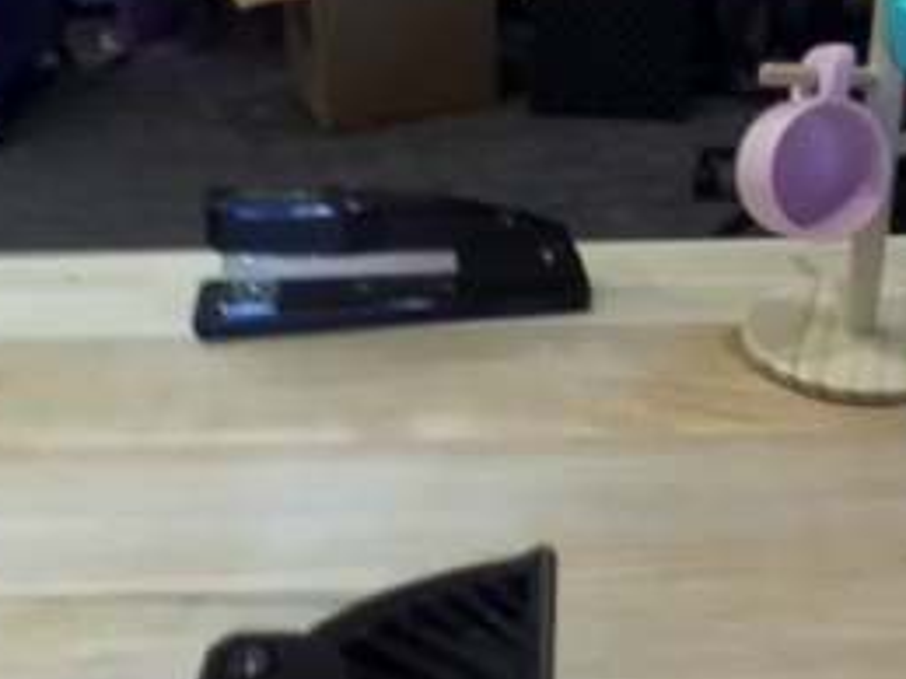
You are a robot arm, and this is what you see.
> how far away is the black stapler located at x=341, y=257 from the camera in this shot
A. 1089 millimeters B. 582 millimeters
B.
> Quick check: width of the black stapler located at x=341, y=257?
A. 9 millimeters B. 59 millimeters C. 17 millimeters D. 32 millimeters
B.
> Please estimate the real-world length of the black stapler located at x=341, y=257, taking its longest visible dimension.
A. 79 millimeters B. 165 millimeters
B.
